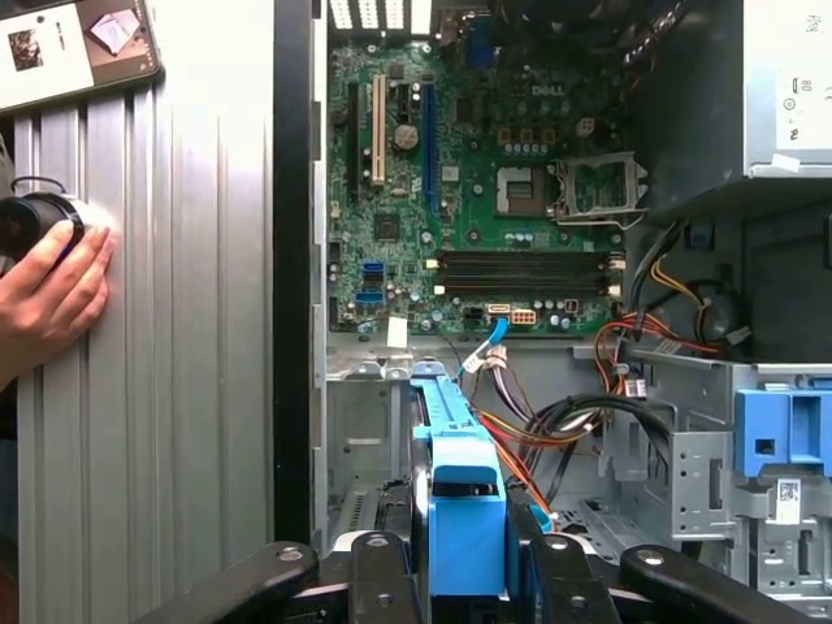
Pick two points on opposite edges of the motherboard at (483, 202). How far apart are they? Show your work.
Physical size ~ 23.3 cm
Edge pixels: (481, 331), (486, 45)
Size in pixels = sqrt((486 - 481)**2 + (331 - 45)**2) = 286 px
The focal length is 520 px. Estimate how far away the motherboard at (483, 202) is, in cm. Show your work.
Distance = focal length * physical size / size in pixels = 520 * 23.3 / 286 = 42.4 cm
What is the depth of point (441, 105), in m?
0.422
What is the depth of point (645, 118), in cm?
40.0
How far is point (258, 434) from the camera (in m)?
0.438
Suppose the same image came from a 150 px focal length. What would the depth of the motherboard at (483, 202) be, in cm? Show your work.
Distance = focal length * physical size / size in pixels = 150 * 23.3 / 286 = 12.2 cm
